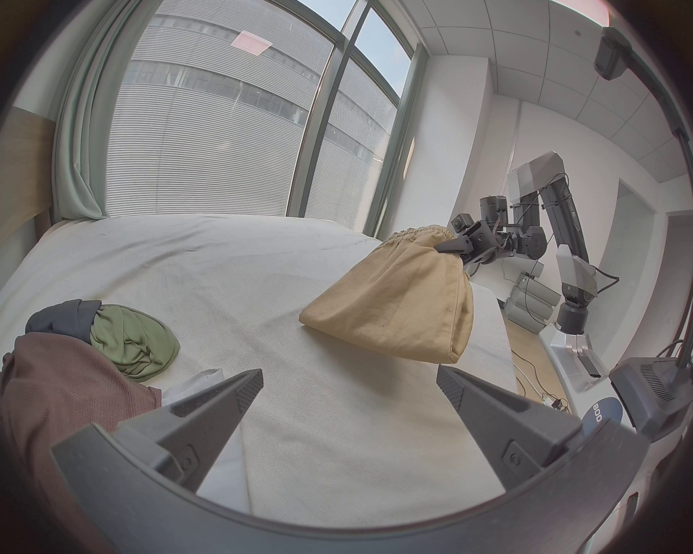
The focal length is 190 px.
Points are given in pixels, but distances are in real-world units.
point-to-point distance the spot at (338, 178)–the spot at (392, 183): 2 feet
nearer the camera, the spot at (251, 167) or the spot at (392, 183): the spot at (251, 167)
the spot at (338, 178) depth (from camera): 5 feet
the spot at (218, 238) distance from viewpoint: 2 feet
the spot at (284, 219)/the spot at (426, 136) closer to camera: the spot at (284, 219)
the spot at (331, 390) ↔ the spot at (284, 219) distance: 4 feet
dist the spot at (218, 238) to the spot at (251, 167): 3 feet
